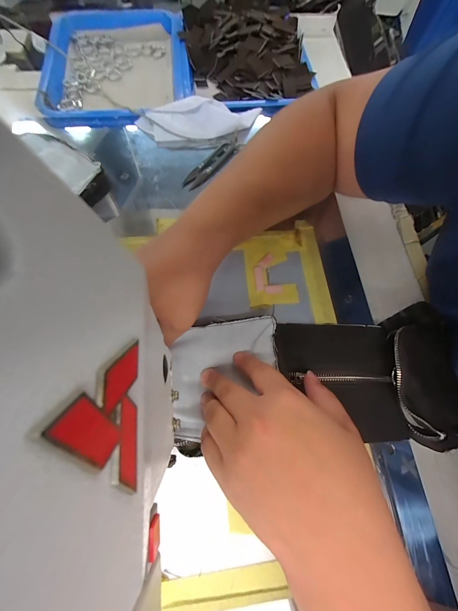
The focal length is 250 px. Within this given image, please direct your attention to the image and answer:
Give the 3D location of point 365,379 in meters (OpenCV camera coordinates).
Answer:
(0.139, 0.075, 0.251)

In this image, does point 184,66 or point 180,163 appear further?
point 184,66

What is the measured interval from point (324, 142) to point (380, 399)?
282 millimetres

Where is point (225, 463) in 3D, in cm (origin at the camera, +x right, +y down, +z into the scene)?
(-0.2, 10.7, 16.7)

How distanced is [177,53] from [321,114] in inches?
13.49

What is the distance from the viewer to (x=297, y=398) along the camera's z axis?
17.2 cm

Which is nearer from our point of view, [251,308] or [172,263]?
[172,263]

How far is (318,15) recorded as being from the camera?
493 mm

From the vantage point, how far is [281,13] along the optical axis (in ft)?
1.55

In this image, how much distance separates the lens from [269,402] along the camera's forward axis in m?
0.17

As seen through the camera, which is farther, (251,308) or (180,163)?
(180,163)

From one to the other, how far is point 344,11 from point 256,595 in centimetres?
91.4

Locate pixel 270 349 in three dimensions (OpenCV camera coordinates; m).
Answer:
(0.041, 0.044, 0.246)

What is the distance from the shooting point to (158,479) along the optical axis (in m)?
0.11

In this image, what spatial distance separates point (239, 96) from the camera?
407mm

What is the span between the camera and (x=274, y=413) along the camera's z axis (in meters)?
0.17

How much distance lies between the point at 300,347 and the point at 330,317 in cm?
5.5

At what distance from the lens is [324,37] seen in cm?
51.6

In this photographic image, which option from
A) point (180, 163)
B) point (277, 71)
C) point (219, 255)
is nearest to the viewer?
point (219, 255)

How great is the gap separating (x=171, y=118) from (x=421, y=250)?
1.338 ft

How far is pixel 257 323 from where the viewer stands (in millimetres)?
260

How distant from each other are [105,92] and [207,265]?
0.44 m

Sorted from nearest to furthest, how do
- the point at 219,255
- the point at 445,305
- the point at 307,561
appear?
the point at 307,561, the point at 219,255, the point at 445,305
